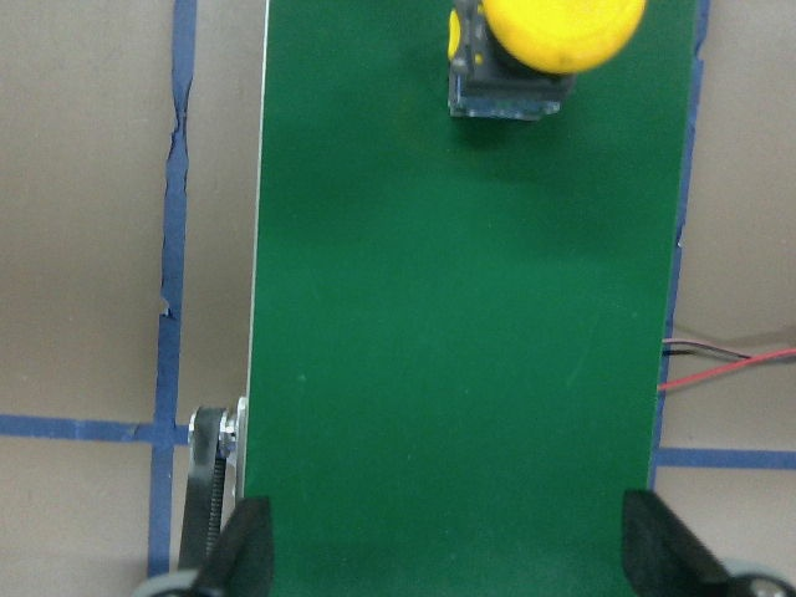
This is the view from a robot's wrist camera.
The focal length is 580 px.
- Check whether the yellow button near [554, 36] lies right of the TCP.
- yes
